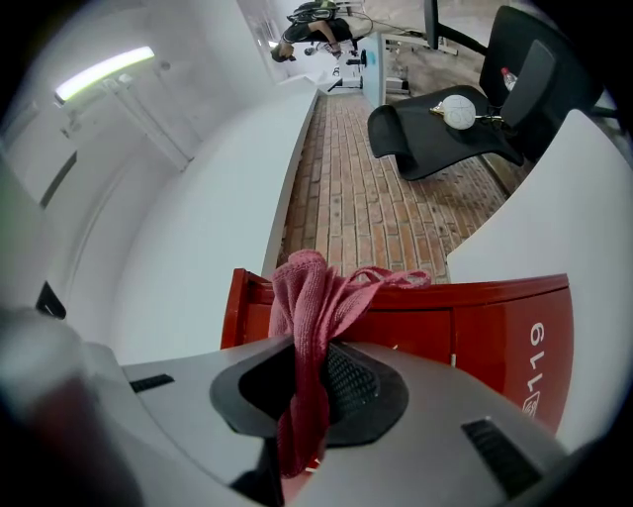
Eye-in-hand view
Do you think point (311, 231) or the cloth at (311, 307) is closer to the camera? The cloth at (311, 307).
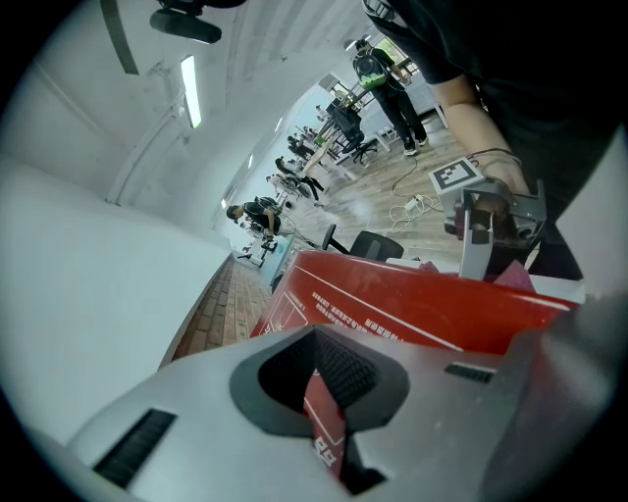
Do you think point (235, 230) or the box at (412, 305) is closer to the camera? The box at (412, 305).
